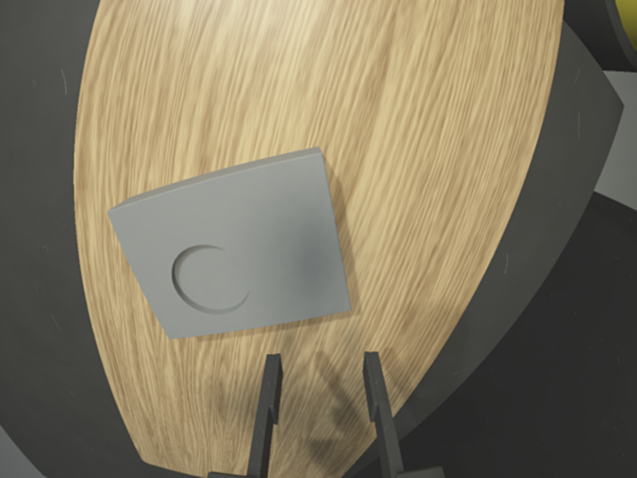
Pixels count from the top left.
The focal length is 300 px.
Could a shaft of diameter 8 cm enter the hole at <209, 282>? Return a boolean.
false
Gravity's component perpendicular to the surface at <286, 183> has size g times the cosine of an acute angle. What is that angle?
about 0 deg
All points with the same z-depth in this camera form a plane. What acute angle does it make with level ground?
about 24 deg
